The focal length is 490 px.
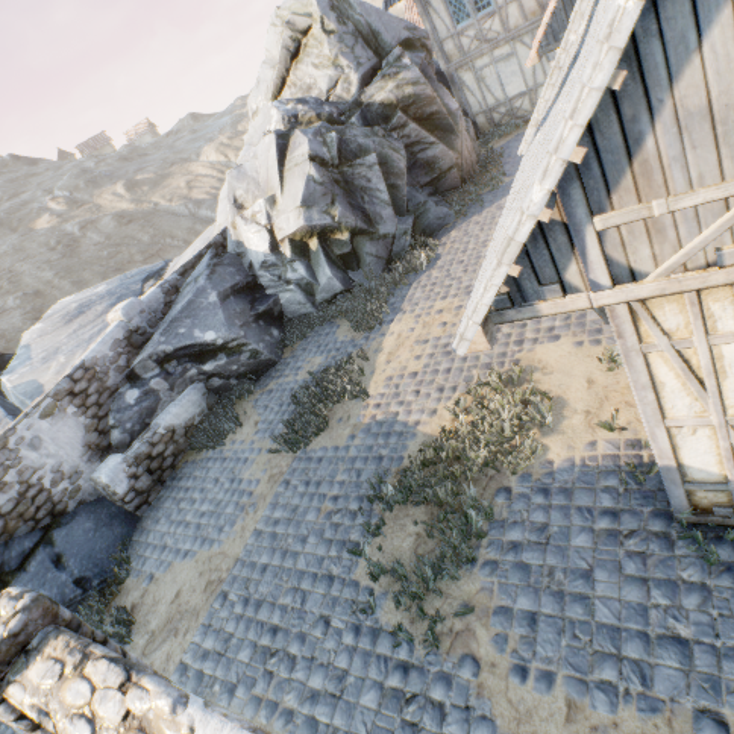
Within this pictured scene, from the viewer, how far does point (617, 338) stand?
13.0 feet

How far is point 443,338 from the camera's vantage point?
9.79 meters

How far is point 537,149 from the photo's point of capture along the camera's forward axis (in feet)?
16.0

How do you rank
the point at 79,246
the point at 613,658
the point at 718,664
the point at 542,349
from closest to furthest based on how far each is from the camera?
the point at 718,664 < the point at 613,658 < the point at 542,349 < the point at 79,246

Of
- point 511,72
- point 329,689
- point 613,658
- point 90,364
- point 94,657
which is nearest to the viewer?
point 94,657

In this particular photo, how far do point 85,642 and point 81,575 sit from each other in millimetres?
6407

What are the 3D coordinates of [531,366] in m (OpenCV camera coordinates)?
(2.66, -0.05, 7.98)

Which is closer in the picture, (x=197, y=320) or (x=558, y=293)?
(x=558, y=293)

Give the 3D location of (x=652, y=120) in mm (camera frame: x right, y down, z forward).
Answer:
(1620, -1407, 2676)

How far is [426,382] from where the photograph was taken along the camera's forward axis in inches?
354

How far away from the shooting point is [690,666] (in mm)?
4411

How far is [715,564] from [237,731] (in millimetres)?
4488

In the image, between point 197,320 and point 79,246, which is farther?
point 79,246

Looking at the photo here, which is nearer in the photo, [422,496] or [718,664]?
[718,664]

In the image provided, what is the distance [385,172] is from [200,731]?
13440 millimetres

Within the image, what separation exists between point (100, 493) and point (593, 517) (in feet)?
31.5

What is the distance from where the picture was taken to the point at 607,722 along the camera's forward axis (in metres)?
4.42

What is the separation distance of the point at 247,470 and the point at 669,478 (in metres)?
7.21

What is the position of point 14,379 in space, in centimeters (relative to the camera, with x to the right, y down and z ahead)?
(-1001, 31, 1358)

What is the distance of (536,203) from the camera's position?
297cm

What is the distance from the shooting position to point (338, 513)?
25.2 ft

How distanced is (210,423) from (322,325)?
3.80 m

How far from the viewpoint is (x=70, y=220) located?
175ft
